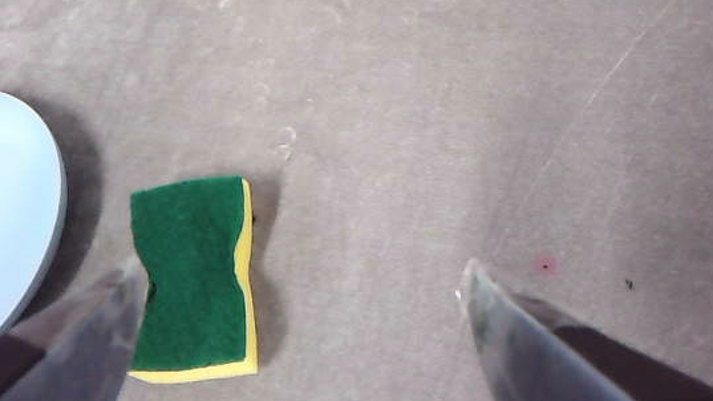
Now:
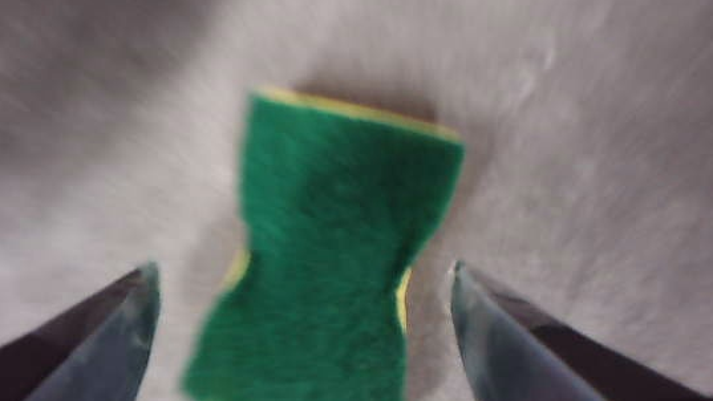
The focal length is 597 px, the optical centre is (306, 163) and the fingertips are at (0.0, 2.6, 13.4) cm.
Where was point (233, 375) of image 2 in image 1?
[148, 340]
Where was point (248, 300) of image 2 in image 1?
[152, 299]
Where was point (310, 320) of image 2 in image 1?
[183, 293]
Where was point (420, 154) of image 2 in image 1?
[220, 189]
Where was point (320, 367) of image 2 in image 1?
[193, 313]
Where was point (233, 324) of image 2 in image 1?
[147, 314]
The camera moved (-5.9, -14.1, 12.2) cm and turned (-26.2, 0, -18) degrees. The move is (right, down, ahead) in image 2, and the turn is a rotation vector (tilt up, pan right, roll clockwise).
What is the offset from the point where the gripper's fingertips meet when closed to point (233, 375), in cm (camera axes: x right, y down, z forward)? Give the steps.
Match in image 1: (148, 340)
Lens distortion: small
Corrected for the turn = (148, 340) rotated by (26.2, 0, 18) degrees = (146, 8)
Parallax in y = 8 - 375 = -367 px
Pixels from centre = 8 - 163 = -155 px
Depth = (focal length * move down - pixels from centre * move ahead) / parallax = (597 * (-14.1) - (-155) * 12.2) / (-367) = (-8417.7 - (-1891)) / (-367) = -6526.7 / (-367) = 17.8 cm
Right of the camera = (x - centre x) * depth / focal length = (233 - 306) * 17.8 / 597 = -2.2 cm
Down from the camera = (y - centre y) * depth / focal length = (375 - 163) * 17.8 / 597 = 6.3 cm
Offset = (right, down, depth) - fingertips = (-2.2, 6.3, 17.8) - (0.0, 2.6, 13.4) = (-2.2, 3.7, 4.4) cm
Is that point where the fingertips would close? no
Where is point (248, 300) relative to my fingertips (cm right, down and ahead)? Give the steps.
Match in image 1: (152, 299)
Lens distortion: small
Corrected for the turn = (152, 299) rotated by (26.2, 0, 18) degrees = (158, -31)
Parallax in y = -31 - 300 = -331 px
Pixels from centre = -31 - 163 = -194 px
Depth = (focal length * move down - pixels from centre * move ahead) / parallax = (597 * (-14.1) - (-194) * 12.2) / (-331) = (-8417.7 - (-2366.8)) / (-331) = -6050.9 / (-331) = 18.3 cm
Right of the camera = (x - centre x) * depth / focal length = (248 - 306) * 18.3 / 597 = -1.8 cm
Down from the camera = (y - centre y) * depth / focal length = (300 - 163) * 18.3 / 597 = 4.2 cm
Offset = (right, down, depth) - fingertips = (-1.8, 4.2, 18.3) - (0.0, 2.6, 13.4) = (-1.8, 1.6, 4.9) cm
Is that point where the fingertips would close? no
